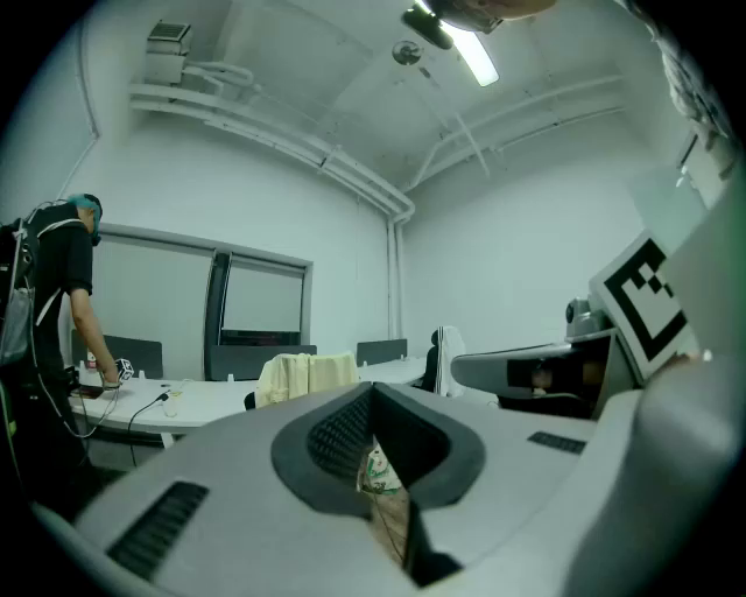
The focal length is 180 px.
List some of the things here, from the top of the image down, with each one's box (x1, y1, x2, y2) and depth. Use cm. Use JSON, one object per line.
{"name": "white jacket", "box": [435, 326, 465, 398], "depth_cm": 135.3}
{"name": "black office chair", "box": [418, 330, 439, 393], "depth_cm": 134.0}
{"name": "yellow cloth", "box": [255, 352, 359, 408], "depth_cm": 53.3}
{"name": "black office chair", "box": [244, 392, 256, 410], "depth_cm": 48.7}

